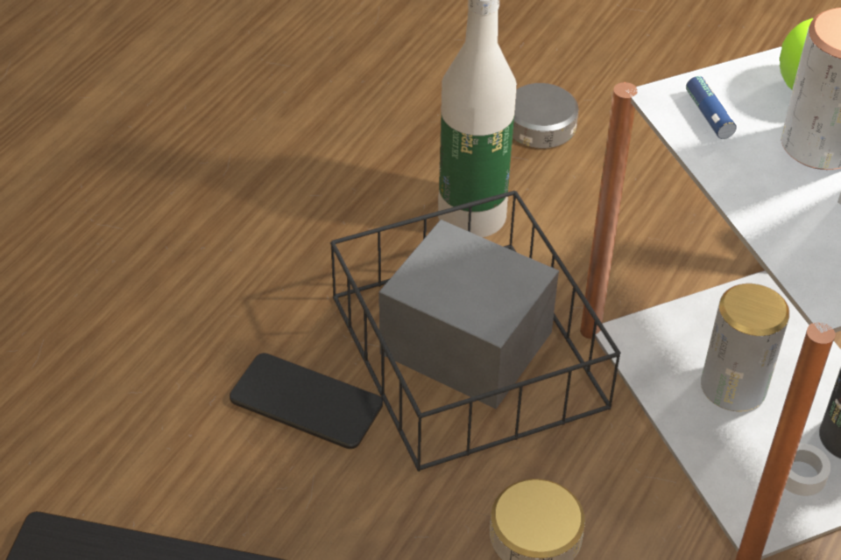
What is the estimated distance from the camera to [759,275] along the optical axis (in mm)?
1578

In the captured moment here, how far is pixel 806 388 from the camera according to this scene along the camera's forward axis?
113.5cm

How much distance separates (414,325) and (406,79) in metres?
0.466

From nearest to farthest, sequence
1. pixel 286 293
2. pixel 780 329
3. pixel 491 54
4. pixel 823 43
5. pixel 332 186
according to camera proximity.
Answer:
pixel 823 43 → pixel 780 329 → pixel 491 54 → pixel 286 293 → pixel 332 186

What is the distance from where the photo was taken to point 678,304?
5.079 ft

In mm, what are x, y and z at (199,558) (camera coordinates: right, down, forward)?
(-198, 250, 1323)

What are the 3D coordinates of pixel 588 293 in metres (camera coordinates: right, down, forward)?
(0.168, 0.014, 1.478)

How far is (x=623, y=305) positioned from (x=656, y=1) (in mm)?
541

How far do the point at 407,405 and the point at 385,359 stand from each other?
0.064m

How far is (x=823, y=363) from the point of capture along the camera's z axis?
1.116m

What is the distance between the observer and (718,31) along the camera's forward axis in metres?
1.877

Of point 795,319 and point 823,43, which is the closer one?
point 823,43

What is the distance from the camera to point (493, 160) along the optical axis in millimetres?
1540

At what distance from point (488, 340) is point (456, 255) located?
115 millimetres

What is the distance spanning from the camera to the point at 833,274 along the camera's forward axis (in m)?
1.145

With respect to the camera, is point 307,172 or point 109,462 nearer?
point 109,462

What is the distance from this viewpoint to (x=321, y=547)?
134.7cm
